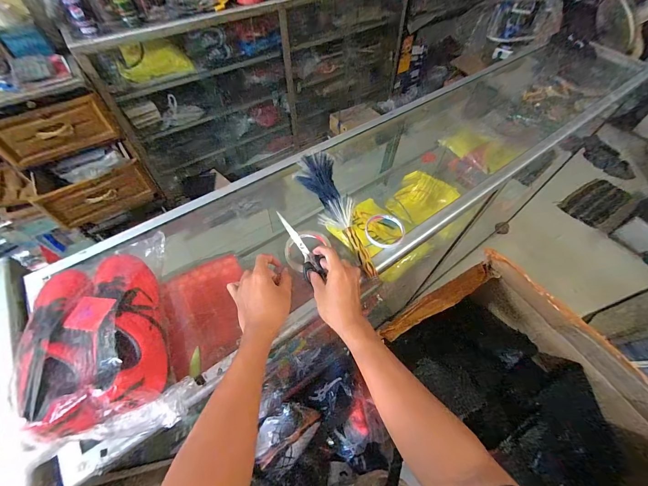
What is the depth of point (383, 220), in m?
0.576
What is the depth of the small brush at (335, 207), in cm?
57.3
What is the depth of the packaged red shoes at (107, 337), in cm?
39.3
